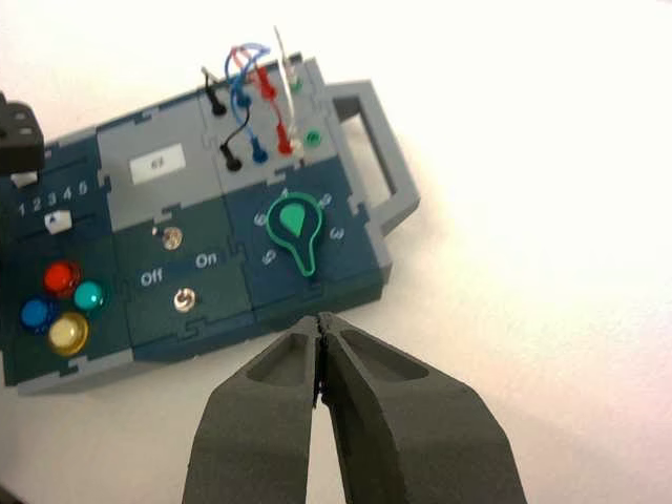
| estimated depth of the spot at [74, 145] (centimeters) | 37.7 |
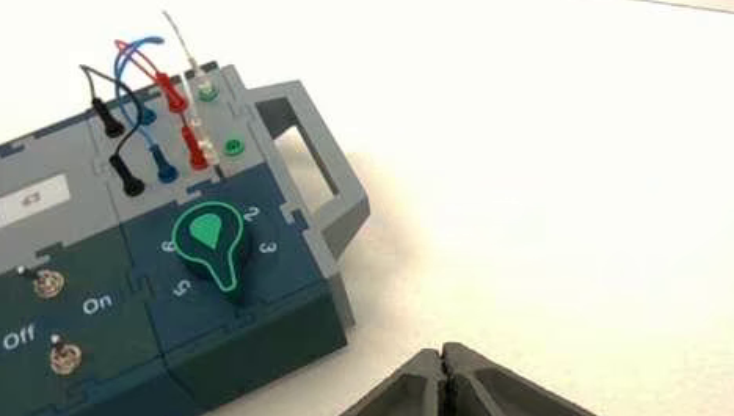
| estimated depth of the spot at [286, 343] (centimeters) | 39.8 |
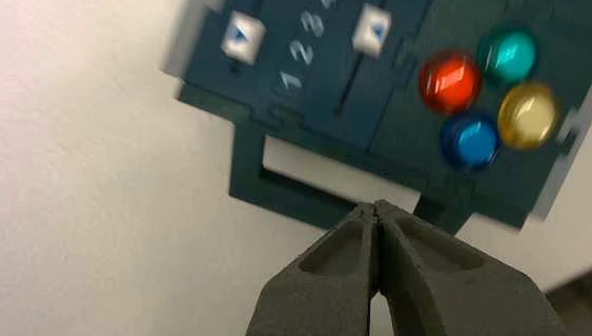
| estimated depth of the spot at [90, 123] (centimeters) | 30.8 |
